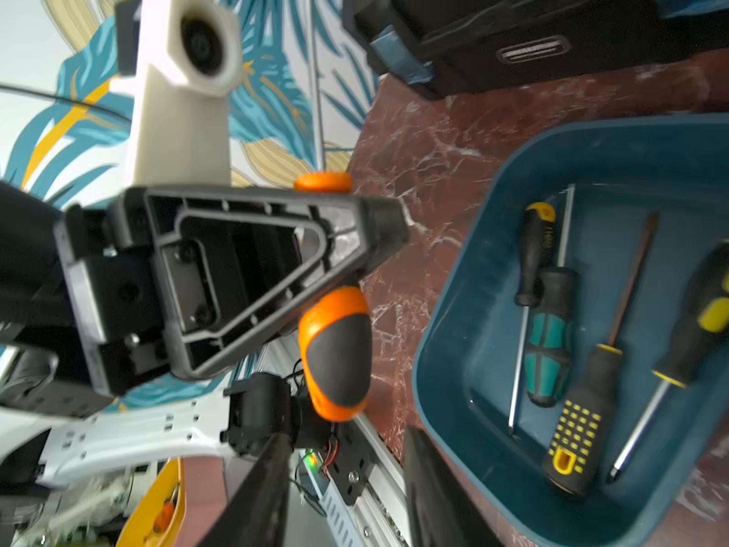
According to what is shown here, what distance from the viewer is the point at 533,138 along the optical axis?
251 millimetres

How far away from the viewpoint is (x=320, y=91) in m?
0.615

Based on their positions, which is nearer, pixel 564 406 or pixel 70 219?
pixel 70 219

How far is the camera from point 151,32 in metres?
0.107

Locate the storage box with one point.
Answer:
[443, 307]

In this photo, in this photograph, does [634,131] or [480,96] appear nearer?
[634,131]

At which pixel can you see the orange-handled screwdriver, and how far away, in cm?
[336,360], 9.6 cm

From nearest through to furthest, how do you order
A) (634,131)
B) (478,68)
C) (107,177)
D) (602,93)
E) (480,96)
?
(634,131) → (602,93) → (478,68) → (480,96) → (107,177)

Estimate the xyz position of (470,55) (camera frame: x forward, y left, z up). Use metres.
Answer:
(0.323, -0.108, 0.210)

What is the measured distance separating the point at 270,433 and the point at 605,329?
1.059 ft

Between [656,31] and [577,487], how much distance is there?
0.296 metres

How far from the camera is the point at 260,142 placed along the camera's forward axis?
1.900 feet

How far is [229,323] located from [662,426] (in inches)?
10.29

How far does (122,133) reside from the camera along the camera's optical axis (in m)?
0.464

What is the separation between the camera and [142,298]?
0.106 metres

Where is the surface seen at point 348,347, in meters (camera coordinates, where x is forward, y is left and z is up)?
(0.097, 0.006, -0.022)

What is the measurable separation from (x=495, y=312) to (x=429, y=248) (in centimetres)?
12.2

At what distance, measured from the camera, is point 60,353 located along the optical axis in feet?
0.535

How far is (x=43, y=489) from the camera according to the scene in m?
0.298
